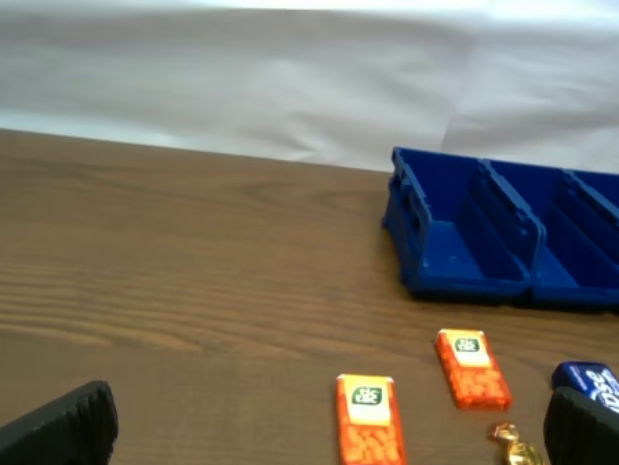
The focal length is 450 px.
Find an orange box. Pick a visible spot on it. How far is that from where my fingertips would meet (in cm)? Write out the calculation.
Where the fingertips would meet: at (322, 415), depth ≈ 9.6 cm
Orange box: at (368, 421), depth ≈ 26.9 cm
Forward = object depth - fingertip depth = 26.9 - 9.6 = 17.3 cm
Right of the fingertips ≈ 2.8 cm
Down from the fingertips ≈ 6.8 cm
Distance = √(forward² + right² + down²) = √(17.3² + 2.8² + 6.8²) = 18.8 cm
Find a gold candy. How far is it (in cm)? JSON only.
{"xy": [525, 462], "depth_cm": 26.1}
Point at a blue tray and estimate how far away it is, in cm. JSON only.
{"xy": [534, 233], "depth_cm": 36.7}
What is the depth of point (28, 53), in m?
0.523
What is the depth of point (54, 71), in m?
0.535
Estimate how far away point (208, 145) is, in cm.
59.4
